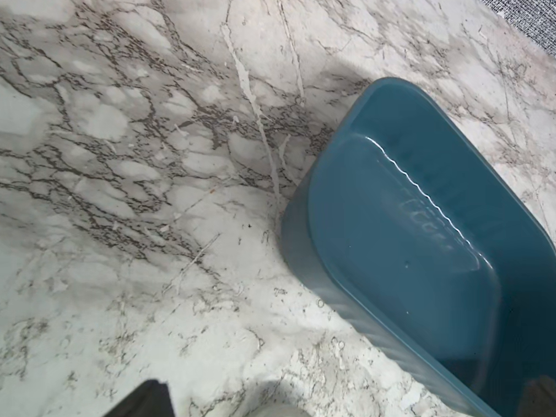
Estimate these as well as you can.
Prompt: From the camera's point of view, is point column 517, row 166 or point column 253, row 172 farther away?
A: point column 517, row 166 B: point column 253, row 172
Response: A: point column 517, row 166

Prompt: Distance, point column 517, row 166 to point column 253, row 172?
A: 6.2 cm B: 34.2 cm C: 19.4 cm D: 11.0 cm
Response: B: 34.2 cm

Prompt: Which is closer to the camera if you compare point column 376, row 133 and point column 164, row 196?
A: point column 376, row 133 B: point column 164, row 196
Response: B: point column 164, row 196

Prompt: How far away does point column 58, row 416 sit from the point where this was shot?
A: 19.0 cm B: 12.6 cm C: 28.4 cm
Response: A: 19.0 cm

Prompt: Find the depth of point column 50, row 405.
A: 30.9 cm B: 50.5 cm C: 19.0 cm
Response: C: 19.0 cm

